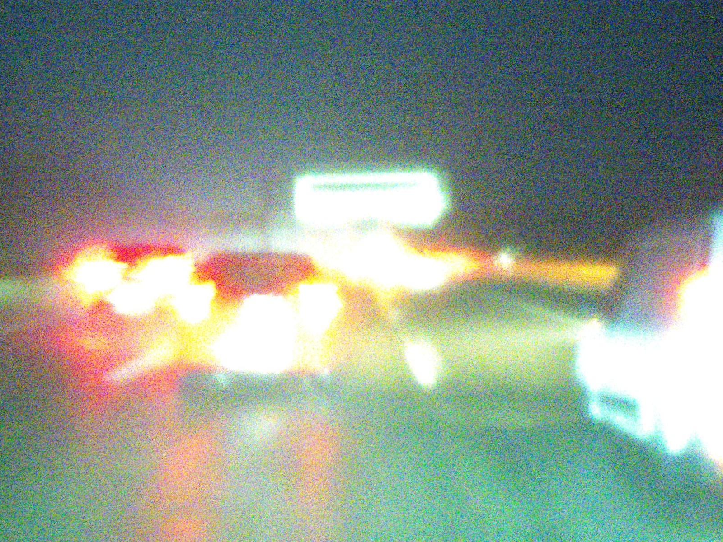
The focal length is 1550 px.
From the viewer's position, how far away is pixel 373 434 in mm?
13119

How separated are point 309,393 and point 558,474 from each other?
395 centimetres

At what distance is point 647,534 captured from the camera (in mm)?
8562

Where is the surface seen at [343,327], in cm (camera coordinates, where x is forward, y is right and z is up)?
(1435, -17, -52)

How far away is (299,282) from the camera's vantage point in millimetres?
14393

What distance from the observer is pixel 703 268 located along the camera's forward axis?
360 inches

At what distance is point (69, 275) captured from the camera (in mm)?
27132

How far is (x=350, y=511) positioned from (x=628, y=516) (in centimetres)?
164

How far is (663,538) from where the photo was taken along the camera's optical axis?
27.7 feet

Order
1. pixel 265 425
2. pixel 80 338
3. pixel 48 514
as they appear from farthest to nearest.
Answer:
pixel 80 338 → pixel 265 425 → pixel 48 514

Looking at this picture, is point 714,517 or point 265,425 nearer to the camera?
point 714,517

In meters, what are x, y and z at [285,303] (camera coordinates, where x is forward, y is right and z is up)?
(14.26, -0.70, -0.30)

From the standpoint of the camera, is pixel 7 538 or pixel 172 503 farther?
pixel 172 503

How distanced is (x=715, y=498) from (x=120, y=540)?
310cm

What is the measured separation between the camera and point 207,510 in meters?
9.14

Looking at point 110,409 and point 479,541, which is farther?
point 110,409

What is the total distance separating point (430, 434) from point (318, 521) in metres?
4.33

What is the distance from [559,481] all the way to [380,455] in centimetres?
155

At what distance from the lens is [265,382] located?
1413 centimetres

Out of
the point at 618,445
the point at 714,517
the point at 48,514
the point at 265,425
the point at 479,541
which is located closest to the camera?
the point at 714,517

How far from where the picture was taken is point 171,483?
10290 millimetres

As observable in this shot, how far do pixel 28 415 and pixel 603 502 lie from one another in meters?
6.52

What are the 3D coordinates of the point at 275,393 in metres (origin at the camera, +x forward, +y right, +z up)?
(14.16, -0.78, -1.11)
